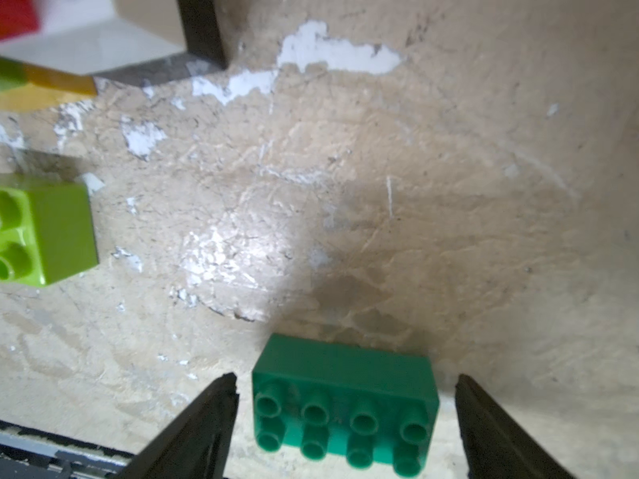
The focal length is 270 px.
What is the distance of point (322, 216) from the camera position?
3.71 inches

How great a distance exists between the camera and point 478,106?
0.076 m

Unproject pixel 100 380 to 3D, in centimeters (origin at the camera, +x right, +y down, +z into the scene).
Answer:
(-10.6, 6.4, 14.0)

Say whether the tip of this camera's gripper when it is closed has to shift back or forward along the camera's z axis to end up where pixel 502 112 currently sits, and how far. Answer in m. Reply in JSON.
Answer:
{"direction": "back", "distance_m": 0.020}

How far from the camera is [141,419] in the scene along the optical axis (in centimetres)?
14.3

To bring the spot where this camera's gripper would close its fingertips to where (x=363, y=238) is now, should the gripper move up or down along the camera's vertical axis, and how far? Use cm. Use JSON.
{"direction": "up", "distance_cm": 5.0}

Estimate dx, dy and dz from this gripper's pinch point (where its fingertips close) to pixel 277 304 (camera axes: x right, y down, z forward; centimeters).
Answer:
(-2.4, -2.6, 1.3)

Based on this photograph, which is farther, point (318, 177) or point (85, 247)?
point (85, 247)

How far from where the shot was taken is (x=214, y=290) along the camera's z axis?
0.112 m

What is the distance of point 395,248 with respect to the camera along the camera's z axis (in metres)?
0.093

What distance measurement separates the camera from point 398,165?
0.085 m

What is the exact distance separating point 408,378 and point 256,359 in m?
0.064

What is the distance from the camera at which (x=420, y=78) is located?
0.076 meters

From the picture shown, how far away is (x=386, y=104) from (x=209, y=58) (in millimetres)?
52

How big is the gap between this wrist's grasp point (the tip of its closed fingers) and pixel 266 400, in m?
0.026

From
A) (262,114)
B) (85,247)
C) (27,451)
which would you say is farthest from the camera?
(27,451)

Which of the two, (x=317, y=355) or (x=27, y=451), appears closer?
(x=317, y=355)

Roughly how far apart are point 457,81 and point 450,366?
0.307 feet

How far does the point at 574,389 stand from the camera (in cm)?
9.5

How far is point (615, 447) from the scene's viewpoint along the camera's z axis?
0.322ft

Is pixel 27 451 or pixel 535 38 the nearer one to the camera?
pixel 535 38

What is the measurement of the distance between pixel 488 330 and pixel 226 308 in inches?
4.00

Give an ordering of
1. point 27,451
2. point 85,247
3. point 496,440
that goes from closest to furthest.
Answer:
1. point 496,440
2. point 85,247
3. point 27,451

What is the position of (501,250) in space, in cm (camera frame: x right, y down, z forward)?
(6.1, 0.3, 8.6)

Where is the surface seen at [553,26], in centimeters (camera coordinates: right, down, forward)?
(6.3, -5.3, 6.7)

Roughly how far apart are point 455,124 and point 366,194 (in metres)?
0.033

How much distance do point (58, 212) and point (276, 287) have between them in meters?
0.078
